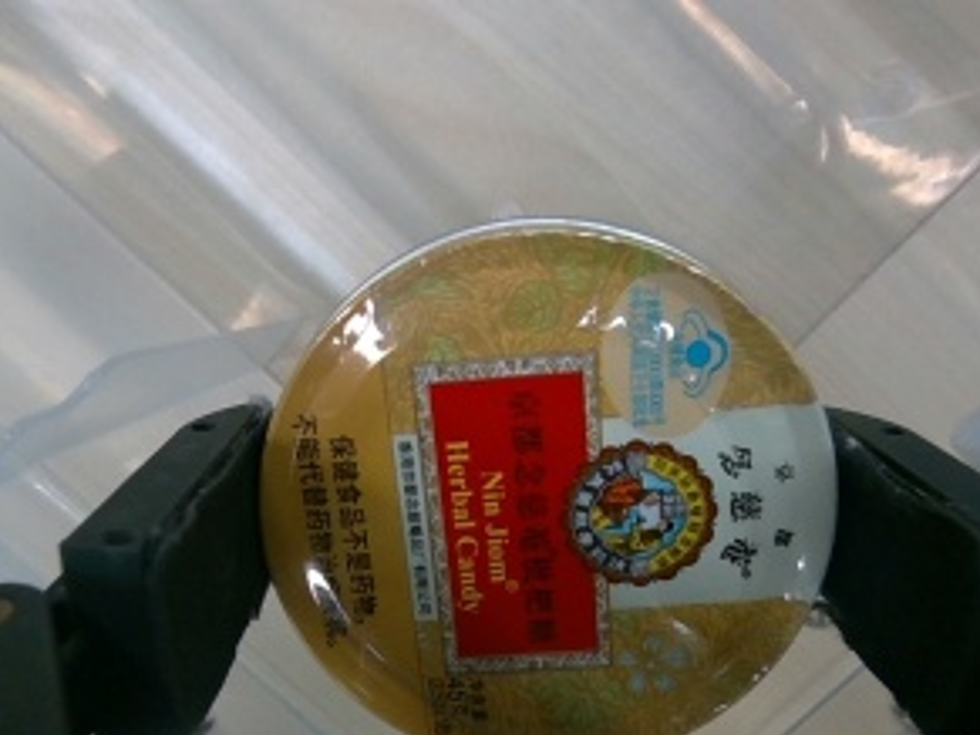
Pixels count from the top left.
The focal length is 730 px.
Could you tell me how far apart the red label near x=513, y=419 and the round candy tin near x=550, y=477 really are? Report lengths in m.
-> 0.007m
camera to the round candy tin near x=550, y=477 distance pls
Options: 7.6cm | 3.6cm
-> 7.6cm
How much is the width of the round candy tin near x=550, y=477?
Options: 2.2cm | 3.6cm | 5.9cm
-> 5.9cm
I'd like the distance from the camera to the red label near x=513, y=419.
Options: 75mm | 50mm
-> 75mm
